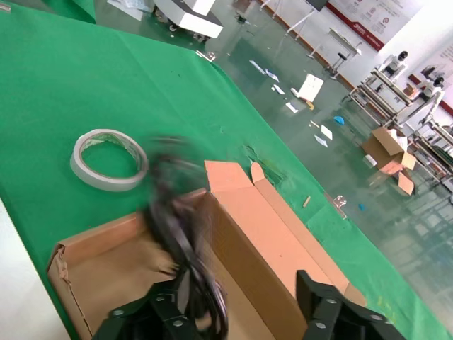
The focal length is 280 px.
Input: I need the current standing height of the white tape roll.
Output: It stands 0.019 m high.
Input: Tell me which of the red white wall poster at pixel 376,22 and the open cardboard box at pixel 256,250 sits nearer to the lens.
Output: The open cardboard box is nearer the lens.
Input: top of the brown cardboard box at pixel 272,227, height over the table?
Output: It reaches 0.047 m.
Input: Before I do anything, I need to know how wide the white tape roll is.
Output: Roughly 0.085 m.
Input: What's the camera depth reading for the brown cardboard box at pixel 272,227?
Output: Roughly 0.427 m from the viewpoint.
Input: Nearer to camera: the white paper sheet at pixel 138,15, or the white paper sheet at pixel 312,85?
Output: The white paper sheet at pixel 138,15, it seems.
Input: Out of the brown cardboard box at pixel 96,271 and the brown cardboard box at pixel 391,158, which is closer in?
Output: Pretty sure it's the brown cardboard box at pixel 96,271.
